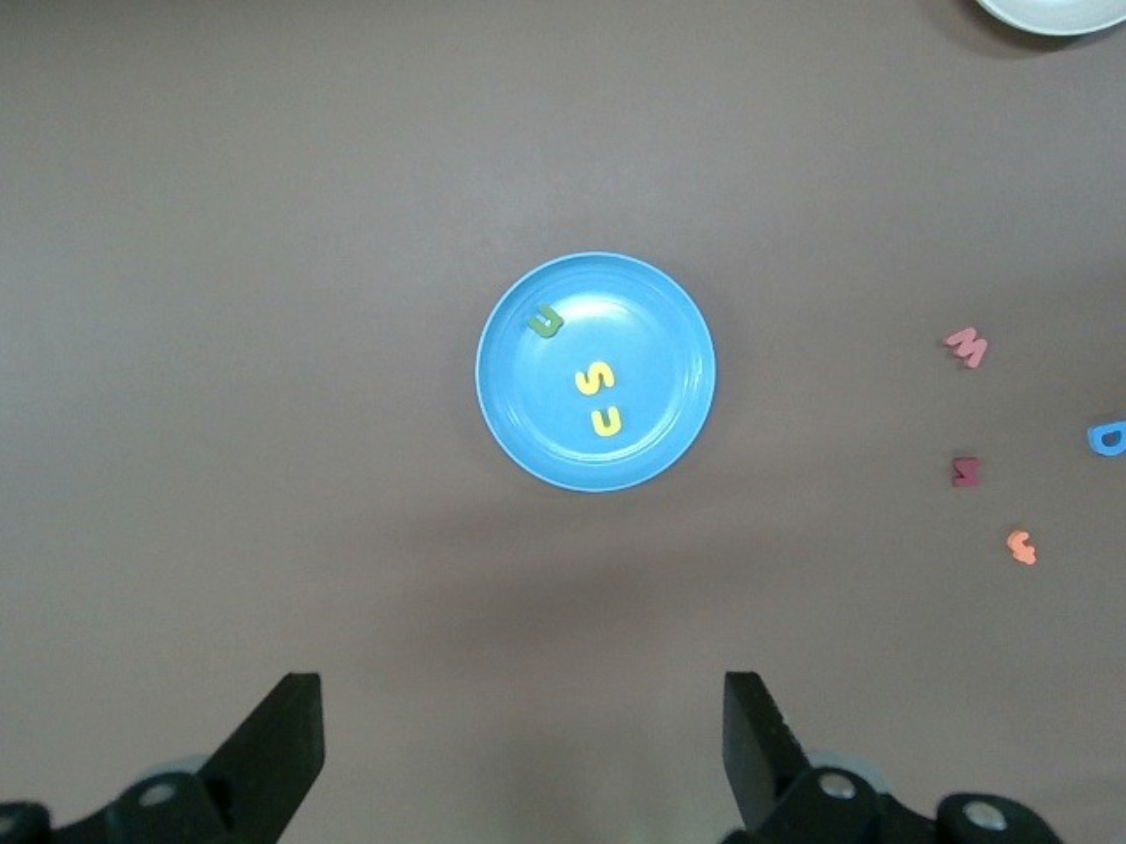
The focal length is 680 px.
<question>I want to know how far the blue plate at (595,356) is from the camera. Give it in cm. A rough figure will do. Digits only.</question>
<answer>58</answer>
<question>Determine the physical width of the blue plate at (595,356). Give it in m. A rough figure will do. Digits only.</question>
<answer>0.20</answer>
